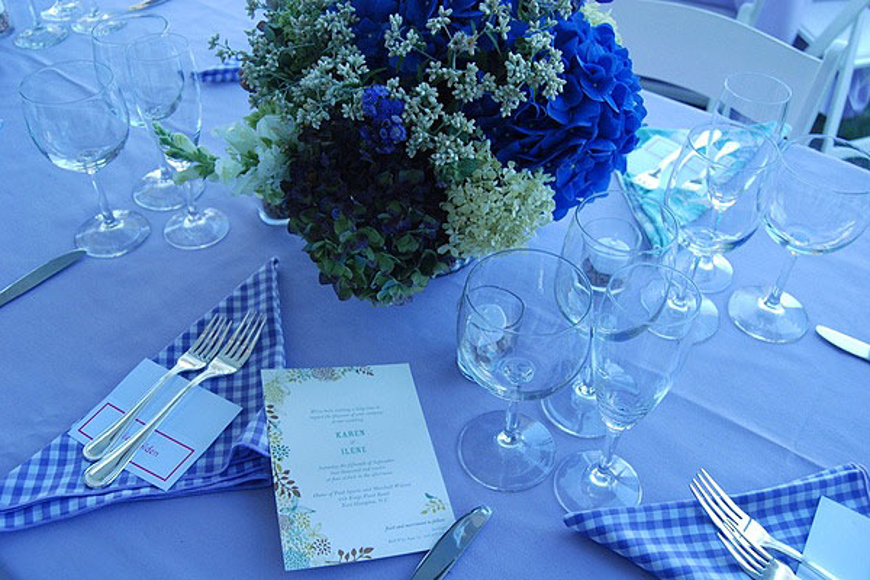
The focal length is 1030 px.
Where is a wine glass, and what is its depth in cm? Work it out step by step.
Pixel: (630, 376)
Edges: (583, 509), (664, 266)
Span in the image = √((664 - 583)² + (509 - 266)²) = 256 px
True span ≈ 17.2 cm
Depth = focal length · true span / span in the image = 1030 · 17.2 / 256 = 69.2 cm
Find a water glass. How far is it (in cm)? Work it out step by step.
Pixel: (602, 257)
Edges: (564, 431), (631, 193)
Span in the image = √((631 - 564)² + (431 - 193)²) = 247 px
True span ≈ 19.2 cm
Depth = focal length · true span / span in the image = 1030 · 19.2 / 247 = 80.1 cm
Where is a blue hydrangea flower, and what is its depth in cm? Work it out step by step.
Pixel: (574, 116)
Edges: (554, 218), (612, 29)
Span in the image = √((612 - 554)² + (218 - 29)²) = 198 px
True span ≈ 14.4 cm
Depth = focal length · true span / span in the image = 1030 · 14.4 / 198 = 74.9 cm
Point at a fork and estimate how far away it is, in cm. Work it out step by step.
Pixel: (213, 370)
Edges: (89, 486), (264, 319)
Span in the image = √((264 - 89)² + (486 - 319)²) = 242 px
True span ≈ 18.4 cm
Depth = focal length · true span / span in the image = 1030 · 18.4 / 242 = 78.3 cm
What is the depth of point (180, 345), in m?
0.799
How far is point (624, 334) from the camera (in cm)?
67.7
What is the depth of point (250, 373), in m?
0.787
